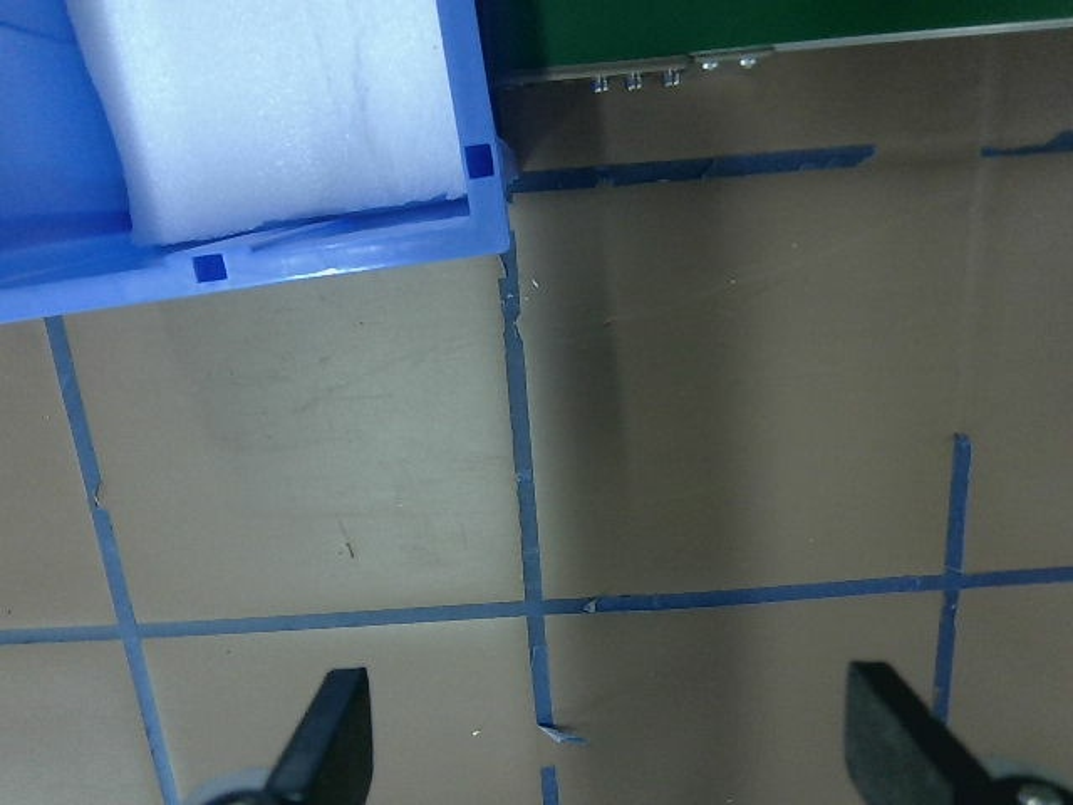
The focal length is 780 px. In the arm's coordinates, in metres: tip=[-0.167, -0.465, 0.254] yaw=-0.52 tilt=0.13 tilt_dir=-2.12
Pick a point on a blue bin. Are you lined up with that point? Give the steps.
Blue bin: pixel (69, 255)
Where the gripper would land: (568, 394)
Offset right in the image ≈ -0.209 m
Offset up in the image ≈ 0.082 m
Image right, in the arm's axes = (cos(yaw), sin(yaw)) = (cos(-0.52), sin(-0.52)) = (0.868, -0.497)
Image up, in the arm's axes = (-sin(yaw), cos(yaw)) = (0.497, 0.868)
Move = offset right * image right + offset up * image up = -0.209 * (0.868, -0.497) + 0.082 * (0.497, 0.868) = (-0.141, 0.175) m
Goal = tip + move = (-0.167, -0.465) + (-0.141, 0.175) = (-0.308, -0.290) m
Length of the move = sqrt((-0.141)^2 + 0.175^2) = 0.225 m
Lined up (within 0.02 m)? 0.225 >= 0.02, so no
